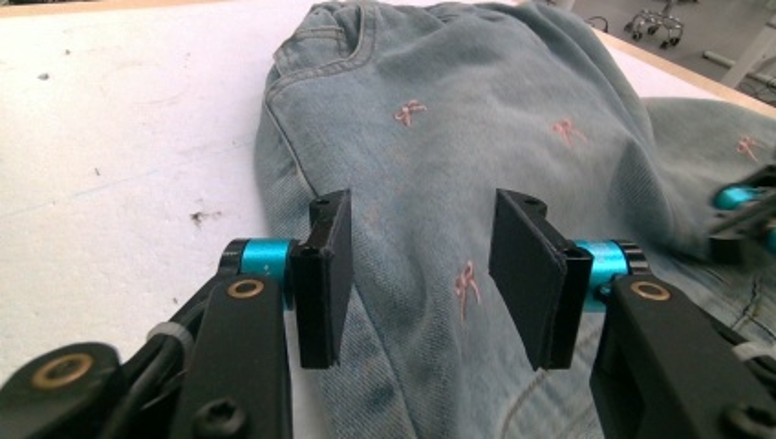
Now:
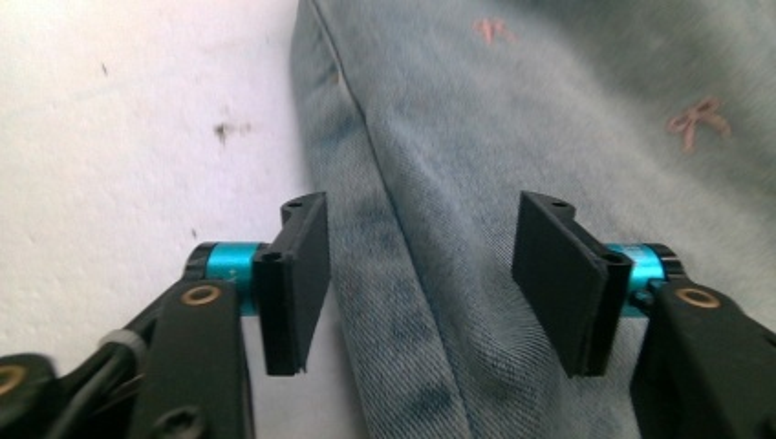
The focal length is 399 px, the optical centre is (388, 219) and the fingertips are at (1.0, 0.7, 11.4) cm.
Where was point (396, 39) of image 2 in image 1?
[339, 141]
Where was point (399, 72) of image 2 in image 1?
[345, 165]
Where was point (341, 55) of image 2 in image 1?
[298, 154]
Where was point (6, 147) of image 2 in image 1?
[12, 238]
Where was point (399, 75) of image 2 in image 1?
[345, 167]
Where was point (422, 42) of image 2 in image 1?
[358, 140]
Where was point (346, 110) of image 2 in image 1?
[305, 194]
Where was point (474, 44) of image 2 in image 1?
[397, 134]
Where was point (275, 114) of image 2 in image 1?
[242, 202]
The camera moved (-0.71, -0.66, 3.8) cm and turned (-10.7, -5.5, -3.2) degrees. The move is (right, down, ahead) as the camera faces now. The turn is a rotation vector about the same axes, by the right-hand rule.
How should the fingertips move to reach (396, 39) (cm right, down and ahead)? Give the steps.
In image 1: (339, 141)
Lens distortion: small
With the camera's turn undone = (339, 141) rotated by (10.7, 5.5, 3.2) degrees = (383, 59)
Disparity in y = 59 - 39 = 20 px
Pixels from centre = 59 - 219 = -160 px
Depth = (focal length * move down - pixels from centre * move ahead) / disparity = (399 * (-0.66) - (-160) * 3.8) / 20 = (-263.34 - (-608)) / 20 = 344.66 / 20 = 17.2 cm
Right of the camera = (x - centre x) * depth / focal length = (396 - 388) * 17.2 / 399 = 0.3 cm
Down from the camera = (y - centre y) * depth / focal length = (39 - 219) * 17.2 / 399 = -7.8 cm
Offset = (right, down, depth) - fingertips = (0.3, -7.8, 17.2) - (1.0, 0.7, 11.4) = (-0.7, -8.5, 5.8) cm
Would the fingertips close on that exact spot? no
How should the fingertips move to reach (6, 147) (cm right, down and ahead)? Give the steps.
In image 1: (12, 238)
Lens distortion: small
With the camera's turn undone = (12, 238) rotated by (10.7, 5.5, 3.2) degrees = (76, 146)
Disparity in x = 76 - 6 = 70 px
Pixels from centre = 76 - 388 = -312 px
Depth = (focal length * move right - pixels from centre * move ahead) / disparity = (399 * (-0.71) - (-312) * 3.8) / 70 = (-283.29 - (-1185.6)) / 70 = 902.31 / 70 = 12.9 cm
Right of the camera ~ -12.5 cm
Down from the camera ~ -2.4 cm
Offset = (right, down, depth) - fingertips = (-12.5, -2.4, 12.9) - (1.0, 0.7, 11.4) = (-13.5, -3.1, 1.5) cm
Would the fingertips close on that exact spot? no
